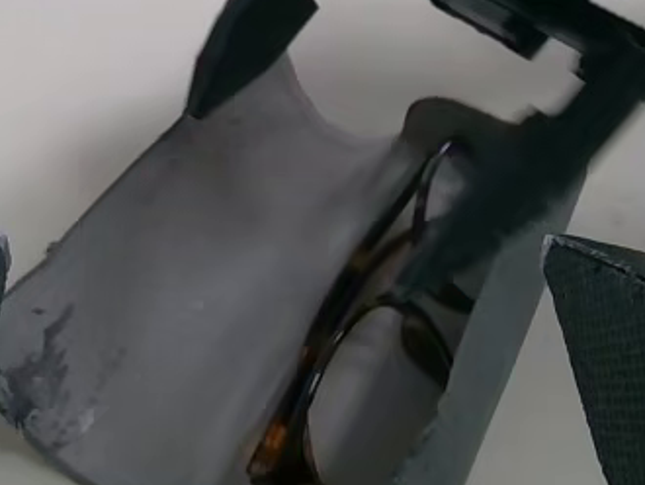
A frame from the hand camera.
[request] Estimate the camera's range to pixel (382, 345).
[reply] 0.215 m.
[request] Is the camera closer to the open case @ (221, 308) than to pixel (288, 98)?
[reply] Yes.
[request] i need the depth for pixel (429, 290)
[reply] 0.176 m.
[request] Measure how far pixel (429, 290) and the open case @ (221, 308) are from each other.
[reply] 0.069 m.
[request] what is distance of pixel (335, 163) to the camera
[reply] 0.261 m.
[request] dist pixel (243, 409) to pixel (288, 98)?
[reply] 0.118 m.
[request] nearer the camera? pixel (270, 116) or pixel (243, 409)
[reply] Pixel (243, 409).
